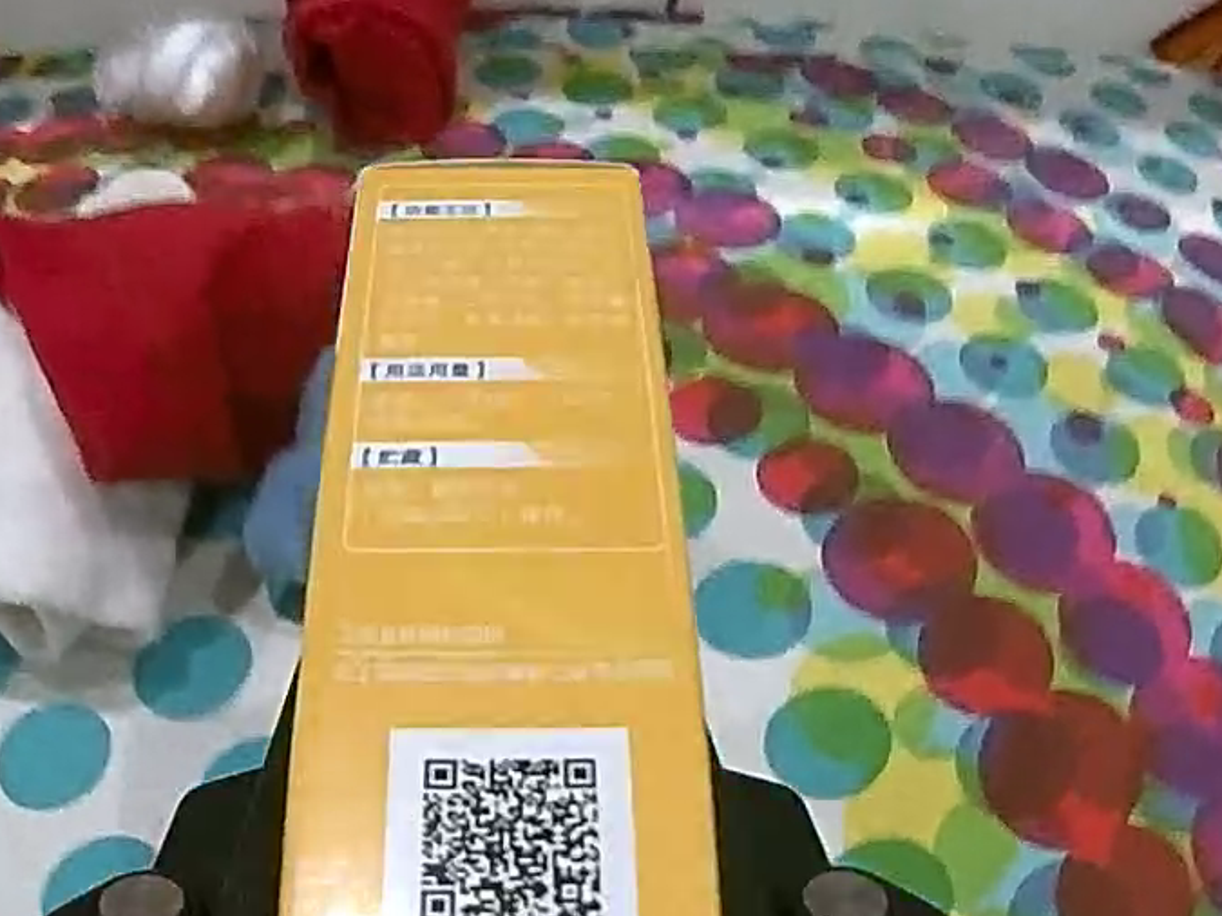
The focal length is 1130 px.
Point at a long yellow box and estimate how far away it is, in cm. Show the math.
Position in the image: (496, 556)
Opposite edges: (306, 599), (690, 599)
Apparent span = 690 − 306 = 384 px
True span ≈ 3.0 cm
Distance from the camera = focal length × true span ÷ apparent span = 1130 × 3.0 ÷ 384 = 8.8 cm
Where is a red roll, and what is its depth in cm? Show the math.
Position in the image: (379, 31)
Opposite edges: (284, 11), (460, 45)
Apparent span = √((460 − 284)² + (45 − 11)²) = 179 px
True span ≈ 5.5 cm
Distance from the camera = focal length × true span ÷ apparent span = 1130 × 5.5 ÷ 179 = 34.7 cm
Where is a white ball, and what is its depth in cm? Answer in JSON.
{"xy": [180, 67], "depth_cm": 33.7}
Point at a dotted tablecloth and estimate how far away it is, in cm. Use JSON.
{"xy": [1130, 629], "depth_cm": 20.4}
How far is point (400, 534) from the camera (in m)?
0.089
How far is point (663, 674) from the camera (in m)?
0.081
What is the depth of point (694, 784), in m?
0.076
